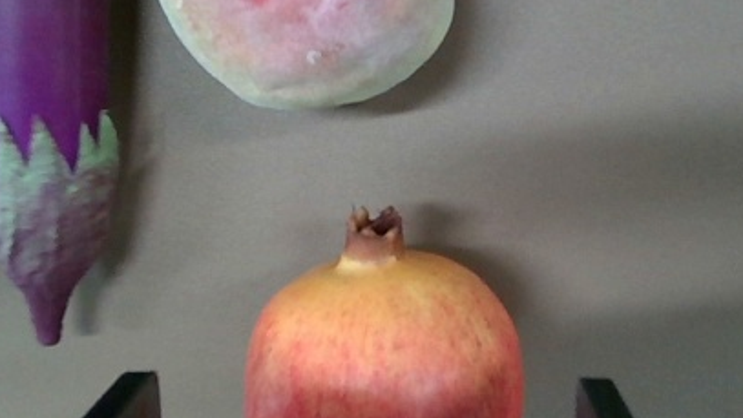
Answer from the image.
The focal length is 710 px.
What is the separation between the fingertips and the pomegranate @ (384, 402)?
0.5 cm
